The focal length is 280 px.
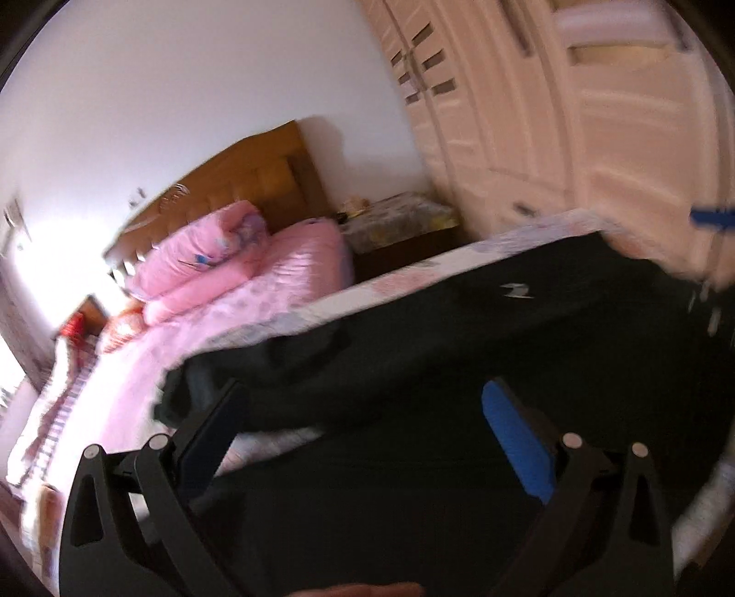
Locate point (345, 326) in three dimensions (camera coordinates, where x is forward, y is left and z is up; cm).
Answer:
(39.6, 3.0, -3.3)

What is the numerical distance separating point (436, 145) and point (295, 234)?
32.43 inches

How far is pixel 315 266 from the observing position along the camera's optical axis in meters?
0.961

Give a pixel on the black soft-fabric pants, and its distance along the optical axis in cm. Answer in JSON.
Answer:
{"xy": [460, 331], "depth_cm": 29.7}

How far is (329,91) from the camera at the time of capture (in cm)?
126.3

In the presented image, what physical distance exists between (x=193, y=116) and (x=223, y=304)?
128.4 cm

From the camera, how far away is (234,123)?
1.291 meters

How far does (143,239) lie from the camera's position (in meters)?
1.462

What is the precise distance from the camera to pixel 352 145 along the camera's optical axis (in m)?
1.463

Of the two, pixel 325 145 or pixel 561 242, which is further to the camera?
pixel 325 145

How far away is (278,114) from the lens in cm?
130.5

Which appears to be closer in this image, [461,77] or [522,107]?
[522,107]

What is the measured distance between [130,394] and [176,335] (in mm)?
304

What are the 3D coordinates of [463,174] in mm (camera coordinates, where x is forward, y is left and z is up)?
(1090, -418, 552)

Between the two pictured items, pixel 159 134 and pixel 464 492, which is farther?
pixel 159 134

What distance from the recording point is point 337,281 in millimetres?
949

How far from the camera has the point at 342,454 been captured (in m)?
0.238

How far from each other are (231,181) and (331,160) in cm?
59.5
